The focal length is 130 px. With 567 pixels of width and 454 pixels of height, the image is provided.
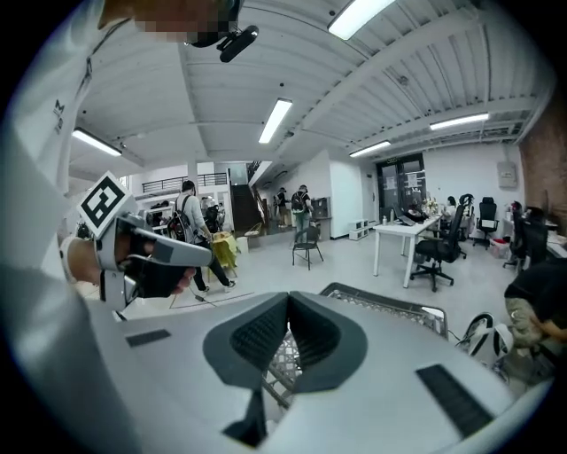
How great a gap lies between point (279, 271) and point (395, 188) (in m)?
4.899

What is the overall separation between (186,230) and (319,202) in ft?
11.778

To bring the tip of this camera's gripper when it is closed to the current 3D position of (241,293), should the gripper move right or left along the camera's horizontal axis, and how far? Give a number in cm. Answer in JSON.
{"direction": "left", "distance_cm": 64.8}

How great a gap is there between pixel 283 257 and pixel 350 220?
2533mm

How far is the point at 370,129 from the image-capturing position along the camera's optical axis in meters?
2.495

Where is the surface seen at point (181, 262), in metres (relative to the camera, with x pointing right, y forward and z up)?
(-0.132, 0.134, -0.046)

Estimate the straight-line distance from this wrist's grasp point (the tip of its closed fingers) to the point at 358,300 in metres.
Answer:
0.675

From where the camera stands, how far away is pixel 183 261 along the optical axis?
13.6 centimetres

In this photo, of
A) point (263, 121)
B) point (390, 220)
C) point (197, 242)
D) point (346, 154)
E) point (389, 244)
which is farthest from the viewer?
point (346, 154)

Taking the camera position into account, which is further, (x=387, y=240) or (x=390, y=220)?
(x=387, y=240)

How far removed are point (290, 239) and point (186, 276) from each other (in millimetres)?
4071

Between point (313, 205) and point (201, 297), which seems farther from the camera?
point (313, 205)

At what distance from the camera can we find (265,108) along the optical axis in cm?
184.9

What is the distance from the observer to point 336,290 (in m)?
0.678

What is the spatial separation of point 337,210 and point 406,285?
9.042 feet

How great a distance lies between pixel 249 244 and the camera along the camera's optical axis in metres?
3.659

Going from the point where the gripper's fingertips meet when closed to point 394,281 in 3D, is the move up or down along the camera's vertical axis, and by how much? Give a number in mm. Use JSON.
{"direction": "down", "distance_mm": 744}

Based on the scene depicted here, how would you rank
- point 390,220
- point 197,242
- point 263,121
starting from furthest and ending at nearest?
point 263,121 > point 390,220 > point 197,242

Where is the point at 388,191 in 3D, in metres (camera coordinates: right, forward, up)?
(3.762, 4.253, 1.269)

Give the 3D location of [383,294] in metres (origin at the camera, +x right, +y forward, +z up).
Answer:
(1.145, 1.304, -0.850)

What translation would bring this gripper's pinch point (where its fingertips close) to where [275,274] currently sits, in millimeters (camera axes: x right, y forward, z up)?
(-208, 2070, -793)

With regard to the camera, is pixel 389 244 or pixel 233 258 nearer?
pixel 233 258

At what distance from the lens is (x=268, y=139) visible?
226.2cm

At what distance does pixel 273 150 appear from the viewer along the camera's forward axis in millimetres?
3644

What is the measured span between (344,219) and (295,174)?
255.5 cm

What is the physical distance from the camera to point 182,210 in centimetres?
135.0

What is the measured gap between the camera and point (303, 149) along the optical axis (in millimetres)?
3637
